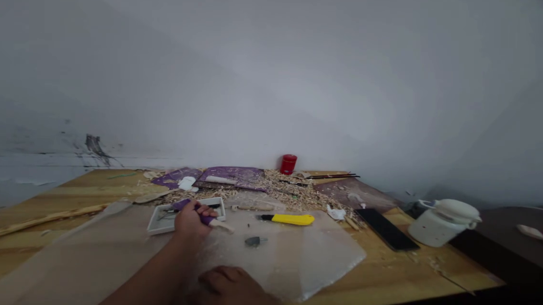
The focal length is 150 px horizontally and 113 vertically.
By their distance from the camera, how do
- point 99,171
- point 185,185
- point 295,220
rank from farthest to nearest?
point 99,171
point 185,185
point 295,220

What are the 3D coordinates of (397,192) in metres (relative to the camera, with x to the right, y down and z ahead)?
(0.953, 0.409, 1.125)

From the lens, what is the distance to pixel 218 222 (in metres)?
0.315

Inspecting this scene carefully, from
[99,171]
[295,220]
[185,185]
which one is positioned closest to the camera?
[295,220]

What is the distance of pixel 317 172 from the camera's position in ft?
2.659

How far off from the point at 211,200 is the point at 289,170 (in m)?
0.394

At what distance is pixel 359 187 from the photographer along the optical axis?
691 millimetres

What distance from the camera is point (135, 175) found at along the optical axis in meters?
0.627

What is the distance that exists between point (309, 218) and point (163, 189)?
53.3cm

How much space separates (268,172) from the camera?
73.0 cm

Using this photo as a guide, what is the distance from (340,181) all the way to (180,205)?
0.668m

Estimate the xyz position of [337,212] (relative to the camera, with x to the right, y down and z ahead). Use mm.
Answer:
(214, 259, 476)

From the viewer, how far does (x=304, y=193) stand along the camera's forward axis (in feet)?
1.919

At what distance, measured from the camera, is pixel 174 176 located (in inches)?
23.89

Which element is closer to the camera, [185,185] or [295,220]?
[295,220]

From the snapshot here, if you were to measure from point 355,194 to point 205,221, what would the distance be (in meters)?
0.575

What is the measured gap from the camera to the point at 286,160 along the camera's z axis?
719 millimetres

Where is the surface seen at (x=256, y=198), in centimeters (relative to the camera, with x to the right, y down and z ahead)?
(-5.3, 22.1, 52.2)

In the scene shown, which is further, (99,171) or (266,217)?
(99,171)

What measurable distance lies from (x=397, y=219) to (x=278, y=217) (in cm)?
40.2

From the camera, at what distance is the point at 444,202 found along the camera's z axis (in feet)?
1.229

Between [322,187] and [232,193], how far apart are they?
15.09 inches
